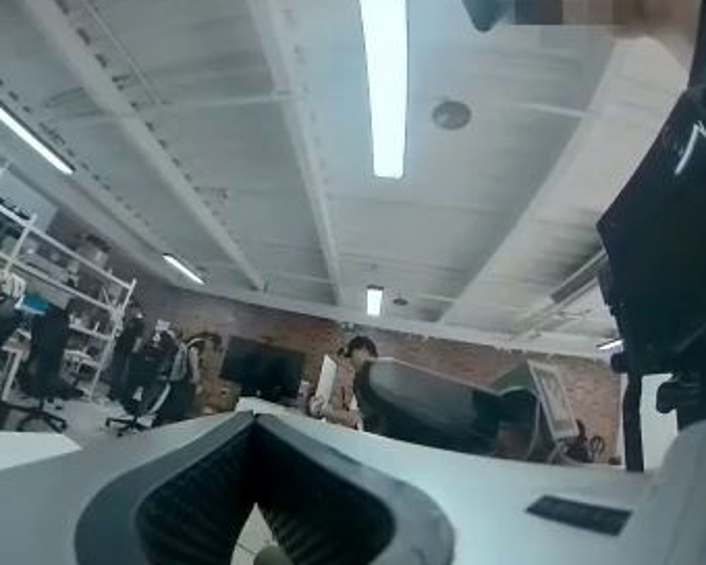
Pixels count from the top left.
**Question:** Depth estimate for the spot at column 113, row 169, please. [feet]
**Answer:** 9.3 ft

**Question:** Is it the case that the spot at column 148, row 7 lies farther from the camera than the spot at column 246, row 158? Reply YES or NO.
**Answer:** NO

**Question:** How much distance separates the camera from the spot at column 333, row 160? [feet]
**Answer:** 8.0 ft

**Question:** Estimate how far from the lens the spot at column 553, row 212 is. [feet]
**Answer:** 8.7 ft

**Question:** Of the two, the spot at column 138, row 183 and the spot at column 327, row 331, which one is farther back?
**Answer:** the spot at column 327, row 331

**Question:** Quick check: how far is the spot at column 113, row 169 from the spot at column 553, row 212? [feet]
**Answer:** 15.1 ft

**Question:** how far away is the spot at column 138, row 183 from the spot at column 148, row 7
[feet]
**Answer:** 8.0 ft

